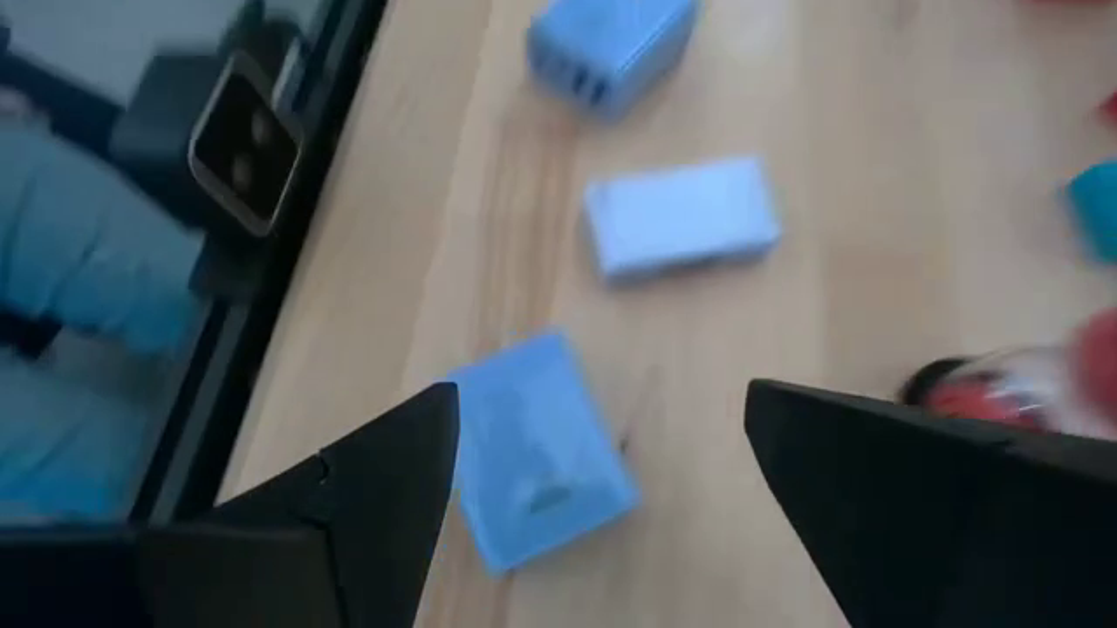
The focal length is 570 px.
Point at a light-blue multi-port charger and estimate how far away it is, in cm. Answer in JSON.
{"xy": [609, 44], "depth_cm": 21.0}
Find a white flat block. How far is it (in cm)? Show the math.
Pixel: (681, 217)
Edges: (588, 237), (773, 202)
Apparent span = √((773 - 588)² + (237 - 202)²) = 188 px
Real span ≈ 6.6 cm
Distance = focal length · real span / apparent span = 570 · 6.6 / 188 = 20.0 cm
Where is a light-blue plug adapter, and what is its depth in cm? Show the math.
Pixel: (533, 452)
Edges: (483, 359), (568, 541)
Apparent span = √((568 - 483)² + (541 - 359)²) = 201 px
Real span ≈ 5.5 cm
Distance = focal length · real span / apparent span = 570 · 5.5 / 201 = 15.6 cm
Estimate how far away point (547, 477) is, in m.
0.15
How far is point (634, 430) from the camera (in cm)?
18.4
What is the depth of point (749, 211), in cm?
19.6
